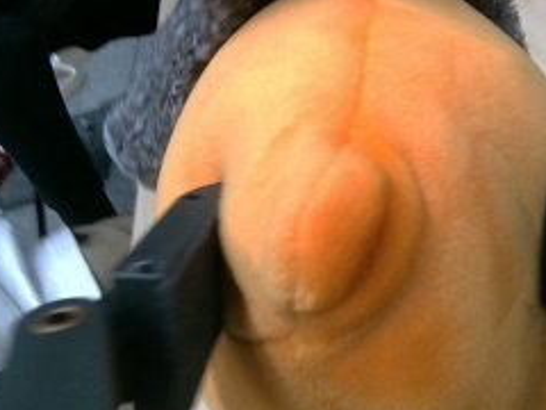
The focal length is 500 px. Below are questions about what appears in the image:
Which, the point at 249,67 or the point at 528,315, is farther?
the point at 249,67

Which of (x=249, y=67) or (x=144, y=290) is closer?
(x=144, y=290)

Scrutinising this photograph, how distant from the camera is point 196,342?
0.251 feet

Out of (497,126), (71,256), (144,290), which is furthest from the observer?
(71,256)

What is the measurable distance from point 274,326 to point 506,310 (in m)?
0.04

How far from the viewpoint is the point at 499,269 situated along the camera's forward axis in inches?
2.98

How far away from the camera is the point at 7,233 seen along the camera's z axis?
384mm

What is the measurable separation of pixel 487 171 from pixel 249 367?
0.06 metres

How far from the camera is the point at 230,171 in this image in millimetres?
85

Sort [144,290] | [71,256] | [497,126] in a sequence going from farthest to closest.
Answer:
[71,256]
[497,126]
[144,290]

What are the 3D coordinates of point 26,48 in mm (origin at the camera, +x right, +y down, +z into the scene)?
(-186, -119, 397)

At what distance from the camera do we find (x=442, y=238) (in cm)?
8.7

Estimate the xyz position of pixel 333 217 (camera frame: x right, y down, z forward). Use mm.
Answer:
(9, 2, 70)

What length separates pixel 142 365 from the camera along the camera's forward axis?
2.82 inches

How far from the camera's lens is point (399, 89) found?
8.9 centimetres

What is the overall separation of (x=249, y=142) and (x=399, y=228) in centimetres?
2.9

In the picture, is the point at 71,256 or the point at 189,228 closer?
the point at 189,228

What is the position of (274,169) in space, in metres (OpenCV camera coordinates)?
(0.000, -0.007, 0.091)

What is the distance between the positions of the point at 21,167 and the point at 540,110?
0.53m

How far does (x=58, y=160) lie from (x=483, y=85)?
48.7 cm

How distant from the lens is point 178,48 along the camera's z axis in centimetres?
12.7

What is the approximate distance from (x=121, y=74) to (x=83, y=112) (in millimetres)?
192

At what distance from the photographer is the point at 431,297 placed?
0.09m
